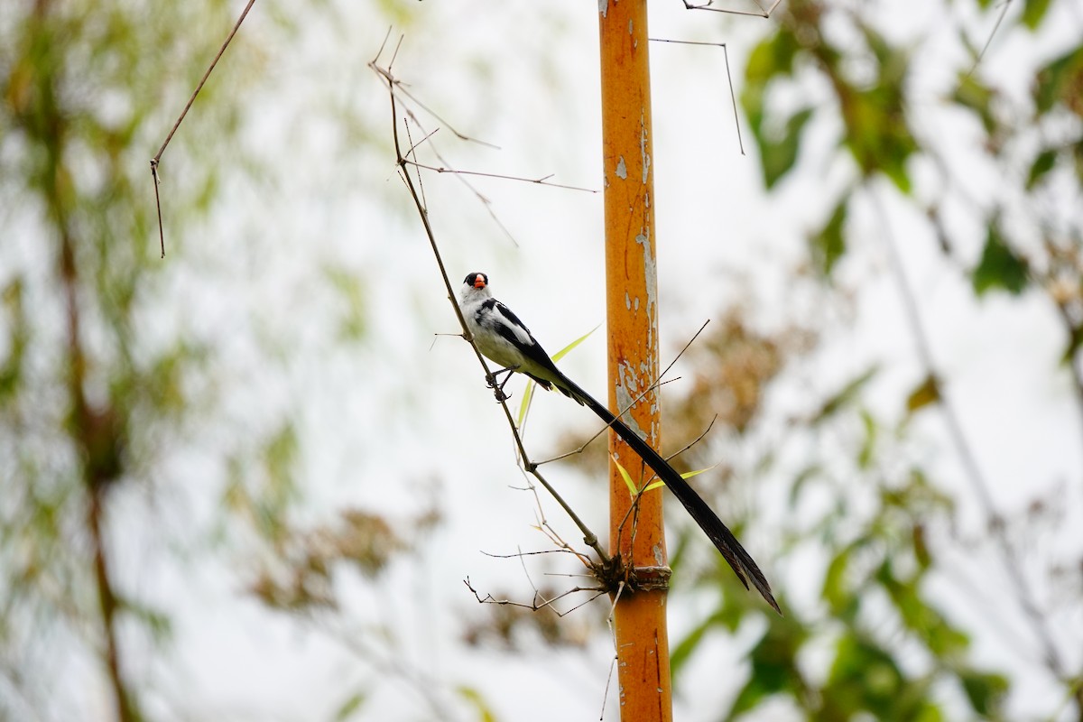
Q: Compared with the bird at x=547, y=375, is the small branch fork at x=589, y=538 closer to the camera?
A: Yep.
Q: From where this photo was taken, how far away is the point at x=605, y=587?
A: 94.9 centimeters.
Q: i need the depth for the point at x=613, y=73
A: 95.8 centimeters.
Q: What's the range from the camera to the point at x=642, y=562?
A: 96.2 centimeters.
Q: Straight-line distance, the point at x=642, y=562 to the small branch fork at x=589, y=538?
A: 5.2 centimeters.
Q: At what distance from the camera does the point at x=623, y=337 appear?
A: 95.2 centimeters.
